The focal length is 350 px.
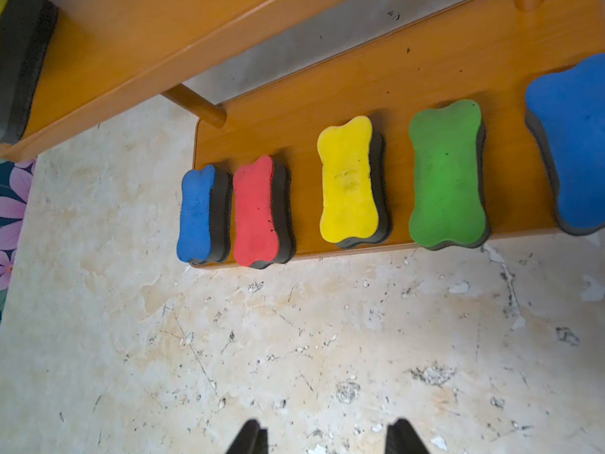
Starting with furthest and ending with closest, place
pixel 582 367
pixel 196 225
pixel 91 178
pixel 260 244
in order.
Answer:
pixel 91 178 → pixel 196 225 → pixel 260 244 → pixel 582 367

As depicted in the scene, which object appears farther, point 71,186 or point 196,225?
point 71,186

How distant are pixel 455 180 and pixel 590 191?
5.4 centimetres

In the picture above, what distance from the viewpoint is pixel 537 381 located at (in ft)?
0.527

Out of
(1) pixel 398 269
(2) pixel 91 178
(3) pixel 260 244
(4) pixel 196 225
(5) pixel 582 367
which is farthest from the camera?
(2) pixel 91 178

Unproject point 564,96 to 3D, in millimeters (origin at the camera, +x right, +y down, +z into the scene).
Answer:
(118, -55, 155)

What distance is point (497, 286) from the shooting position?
17.8cm

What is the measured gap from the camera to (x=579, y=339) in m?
0.155

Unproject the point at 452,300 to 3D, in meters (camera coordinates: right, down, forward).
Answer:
(0.083, 0.038, 0.188)

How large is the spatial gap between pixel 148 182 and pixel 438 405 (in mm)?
321

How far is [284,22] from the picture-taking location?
0.103 m

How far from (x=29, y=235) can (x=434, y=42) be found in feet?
1.819

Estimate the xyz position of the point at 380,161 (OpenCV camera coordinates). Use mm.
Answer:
(49, -37, 215)

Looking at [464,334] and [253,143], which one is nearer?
[464,334]

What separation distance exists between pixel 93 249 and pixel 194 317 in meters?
0.185

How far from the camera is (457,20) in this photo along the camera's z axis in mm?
212

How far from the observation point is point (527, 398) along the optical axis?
161mm

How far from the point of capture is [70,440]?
35.2 centimetres

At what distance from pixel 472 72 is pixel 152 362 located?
320 millimetres

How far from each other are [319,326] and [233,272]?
87mm

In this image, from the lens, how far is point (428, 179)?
0.589ft

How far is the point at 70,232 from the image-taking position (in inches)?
17.14
